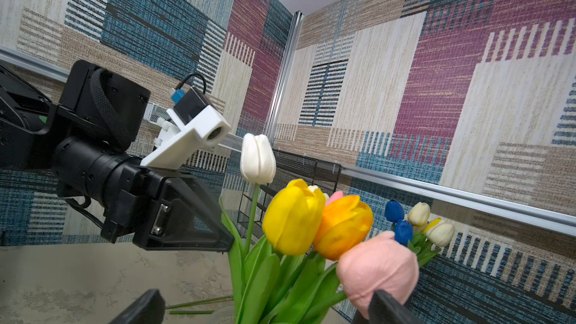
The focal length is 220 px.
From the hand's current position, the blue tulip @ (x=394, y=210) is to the right.
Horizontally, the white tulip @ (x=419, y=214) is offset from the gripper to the right.
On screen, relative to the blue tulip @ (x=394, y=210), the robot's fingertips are lower.
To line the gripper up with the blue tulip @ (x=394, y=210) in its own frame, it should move 260 mm to the right and 155 mm down.
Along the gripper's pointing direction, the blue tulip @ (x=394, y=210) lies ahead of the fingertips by 297 mm.
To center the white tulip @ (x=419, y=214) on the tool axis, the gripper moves 304 mm to the right and 155 mm down.
